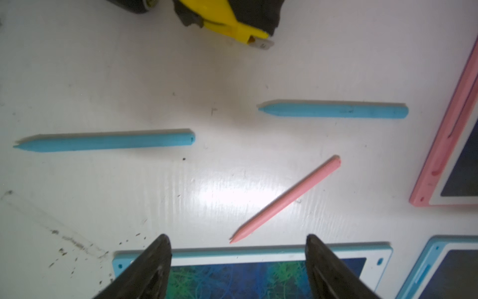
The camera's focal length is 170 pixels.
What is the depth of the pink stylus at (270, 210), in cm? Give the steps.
Real size ≈ 12.2 cm
Edges: (230, 241), (340, 159)
Size in the image = √((340 - 230)² + (241 - 159)²) = 137 px
Distance from the camera = focal length × real size / size in the image = 170 × 12.2 / 137 = 15.1 cm
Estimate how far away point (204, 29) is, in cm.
10.6
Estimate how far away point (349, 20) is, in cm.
11.3
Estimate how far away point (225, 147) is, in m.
0.131
